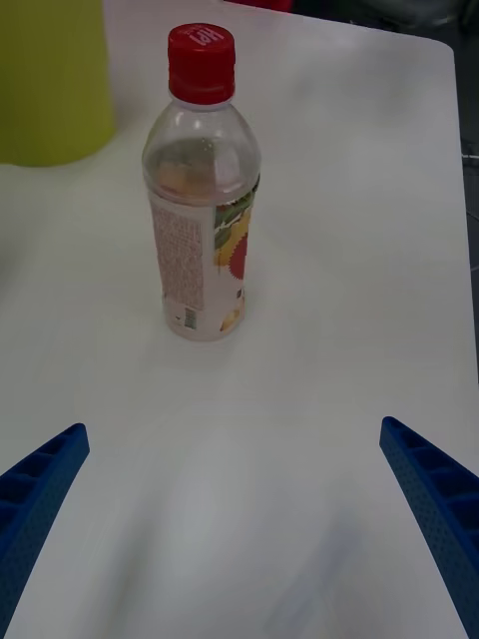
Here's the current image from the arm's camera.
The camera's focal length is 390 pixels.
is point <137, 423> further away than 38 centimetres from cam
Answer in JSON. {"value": false}
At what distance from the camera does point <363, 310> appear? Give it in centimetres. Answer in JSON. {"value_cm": 35.2}
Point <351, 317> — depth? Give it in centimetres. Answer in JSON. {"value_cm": 34.7}
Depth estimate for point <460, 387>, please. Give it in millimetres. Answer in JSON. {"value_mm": 316}
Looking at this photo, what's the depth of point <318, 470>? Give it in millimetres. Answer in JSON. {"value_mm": 275}
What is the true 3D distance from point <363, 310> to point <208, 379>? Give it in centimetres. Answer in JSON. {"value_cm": 15.4}
